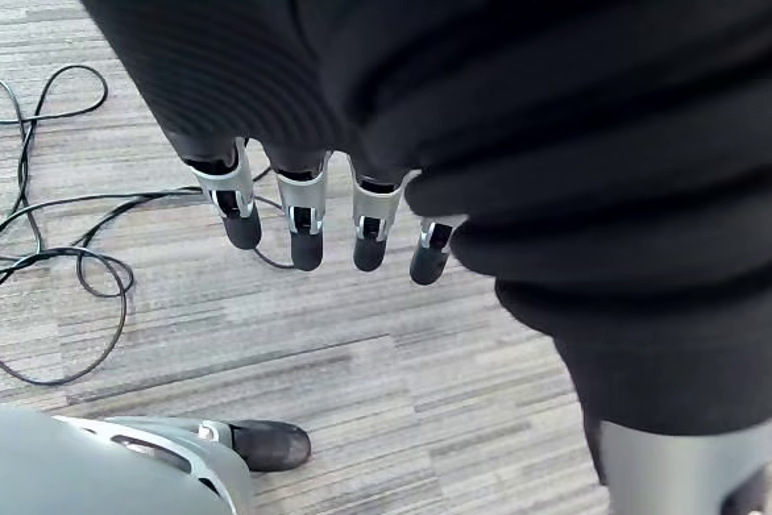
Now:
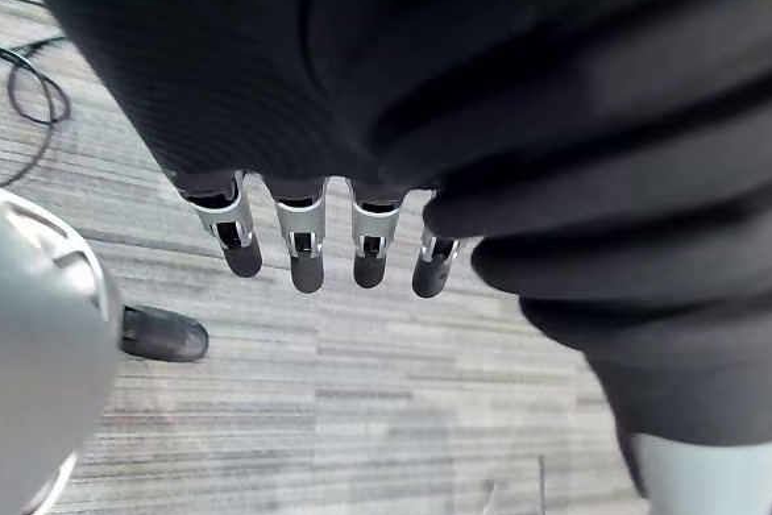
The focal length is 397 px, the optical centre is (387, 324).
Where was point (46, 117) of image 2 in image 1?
[117, 290]
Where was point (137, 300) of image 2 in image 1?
[238, 418]
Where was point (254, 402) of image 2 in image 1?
[373, 484]
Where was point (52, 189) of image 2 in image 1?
[140, 348]
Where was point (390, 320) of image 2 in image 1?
[476, 353]
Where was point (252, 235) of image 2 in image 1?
moved
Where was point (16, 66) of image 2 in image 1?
[79, 257]
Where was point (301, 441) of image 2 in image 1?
[433, 511]
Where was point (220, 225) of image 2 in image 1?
moved
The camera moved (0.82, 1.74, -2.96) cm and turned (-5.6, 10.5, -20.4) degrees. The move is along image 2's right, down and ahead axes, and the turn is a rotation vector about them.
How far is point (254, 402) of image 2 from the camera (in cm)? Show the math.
In image 1: (373, 484)
Lens distortion: small
With the camera's turn undone = (373, 484) rotated by (5.6, -10.5, 20.4) degrees = (253, 418)
Shift in y = 418 - 402 = 16 px
Pixels from centre = 418 - 324 = 94 px
Depth = (focal length × move down - pixels from centre × move ahead) / shift = (397 × 1.74 - 94 × (-2.96)) / 16 = (690.78 - (-278.24)) / 16 = 969.02 / 16 = 60.6 cm
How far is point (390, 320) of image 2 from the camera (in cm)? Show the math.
In image 1: (476, 353)
Lens distortion: small
With the camera's turn undone = (476, 353) rotated by (5.6, -10.5, 20.4) degrees = (395, 330)
Shift in y = 330 - 320 = 10 px
Pixels from centre = 330 - 324 = 6 px
Depth = (focal length × move down - pixels from centre × move ahead) / shift = (397 × 1.74 - 6 × (-2.96)) / 10 = (690.78 - (-17.76)) / 10 = 708.54 / 10 = 70.9 cm
